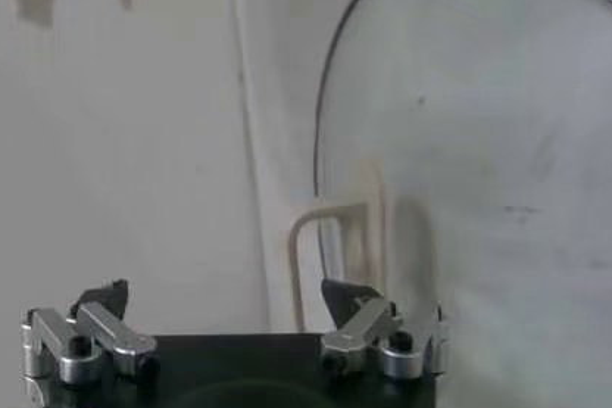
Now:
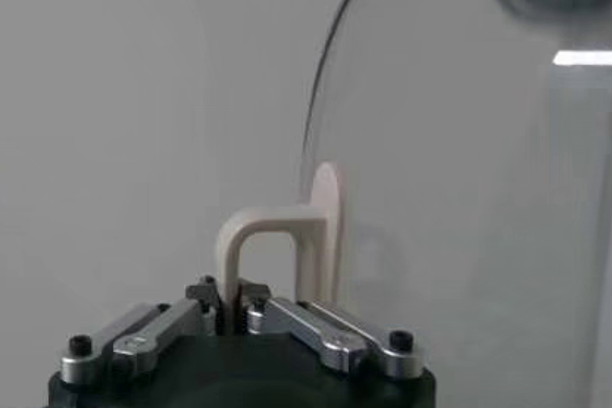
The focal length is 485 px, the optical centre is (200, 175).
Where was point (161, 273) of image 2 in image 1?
out of view
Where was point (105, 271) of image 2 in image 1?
out of view
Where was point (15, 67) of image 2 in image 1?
out of view
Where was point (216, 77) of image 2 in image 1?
out of view
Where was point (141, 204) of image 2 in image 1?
out of view
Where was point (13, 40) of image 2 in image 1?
out of view
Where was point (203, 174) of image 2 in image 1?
out of view
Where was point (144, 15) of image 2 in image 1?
out of view
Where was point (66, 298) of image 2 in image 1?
out of view
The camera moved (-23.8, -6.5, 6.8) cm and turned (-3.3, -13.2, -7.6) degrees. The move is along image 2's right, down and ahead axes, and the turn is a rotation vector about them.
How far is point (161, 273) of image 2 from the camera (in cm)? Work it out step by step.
In image 1: out of view, so can't triangulate
Depth ≈ 63.3 cm
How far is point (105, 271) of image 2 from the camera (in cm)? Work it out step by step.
In image 1: out of view, so can't triangulate
Depth ≈ 64.6 cm
